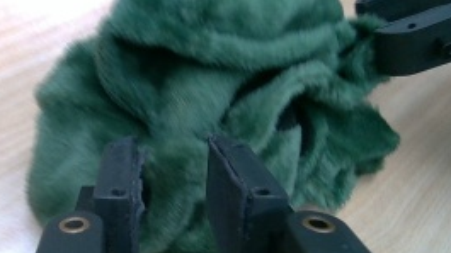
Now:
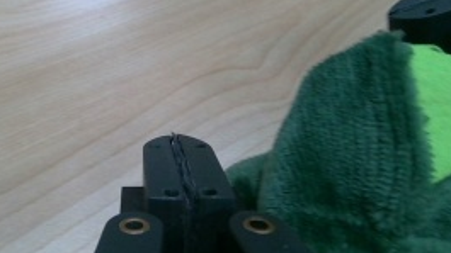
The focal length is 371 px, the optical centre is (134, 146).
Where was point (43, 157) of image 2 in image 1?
out of view
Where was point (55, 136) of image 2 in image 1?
out of view
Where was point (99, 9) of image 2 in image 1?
out of view
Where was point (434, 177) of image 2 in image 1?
out of view
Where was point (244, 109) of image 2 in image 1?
hidden
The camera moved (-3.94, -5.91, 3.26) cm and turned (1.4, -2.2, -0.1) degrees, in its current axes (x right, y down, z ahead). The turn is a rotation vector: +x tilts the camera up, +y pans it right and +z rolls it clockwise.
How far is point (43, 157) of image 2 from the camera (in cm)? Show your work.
In image 1: out of view, so can't triangulate
Depth by eye: about 17.3 cm
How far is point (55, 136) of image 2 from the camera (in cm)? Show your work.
In image 1: out of view, so can't triangulate
Depth by eye: about 17.9 cm
